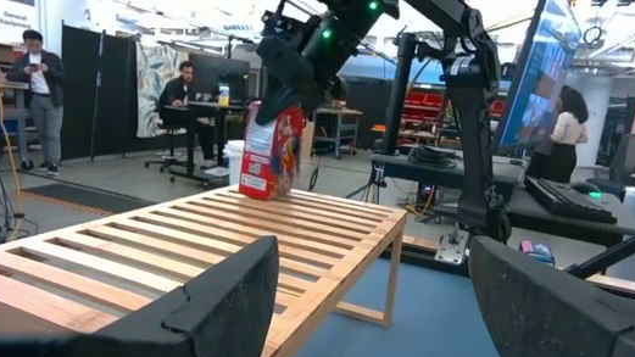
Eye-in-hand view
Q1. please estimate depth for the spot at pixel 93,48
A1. About 15.7 ft.

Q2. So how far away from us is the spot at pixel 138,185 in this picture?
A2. It's roughly 13.7 ft from the lens.

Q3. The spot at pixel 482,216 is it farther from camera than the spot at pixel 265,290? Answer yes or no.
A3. yes

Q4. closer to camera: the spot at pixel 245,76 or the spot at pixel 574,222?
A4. The spot at pixel 574,222, by the look of it.

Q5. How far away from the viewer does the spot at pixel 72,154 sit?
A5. 15.9 ft, roughly.

